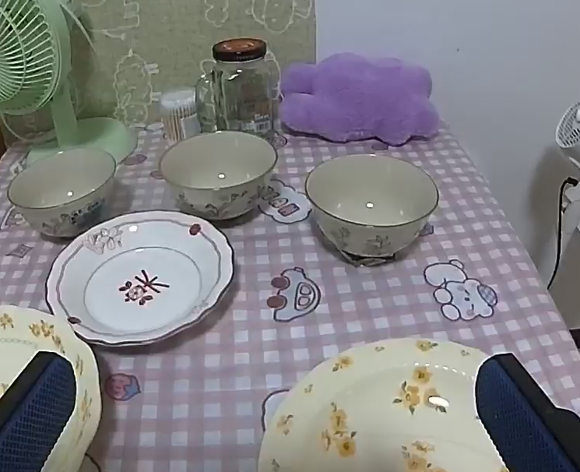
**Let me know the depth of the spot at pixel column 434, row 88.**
73.4 centimeters

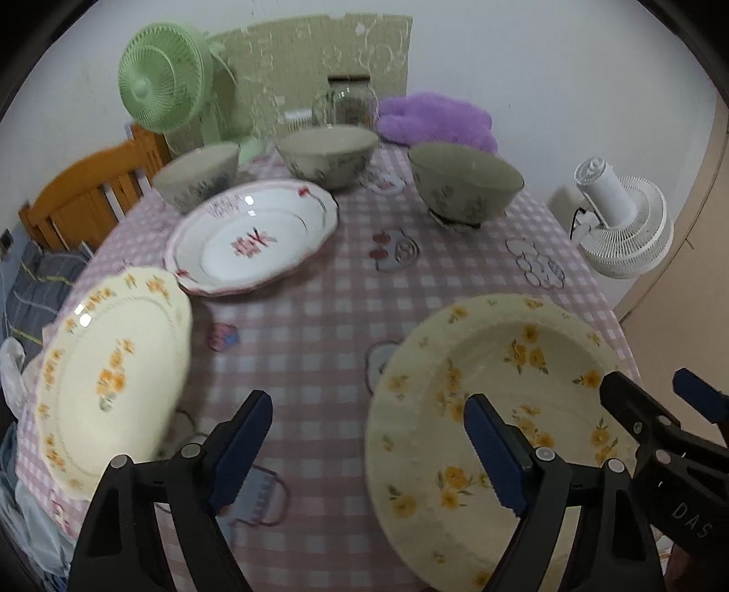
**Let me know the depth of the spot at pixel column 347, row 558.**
11.5 centimeters

